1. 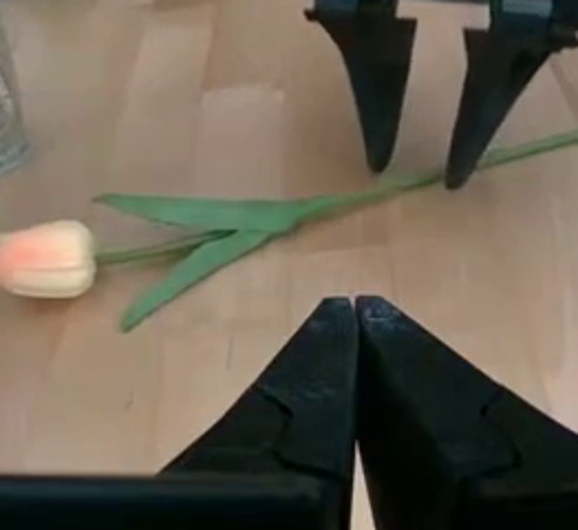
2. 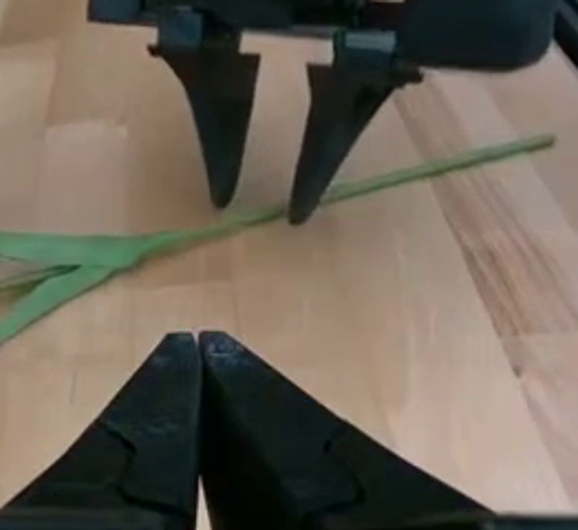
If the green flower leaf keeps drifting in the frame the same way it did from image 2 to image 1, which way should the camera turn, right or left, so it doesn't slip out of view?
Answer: right
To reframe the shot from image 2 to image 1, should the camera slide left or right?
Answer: left
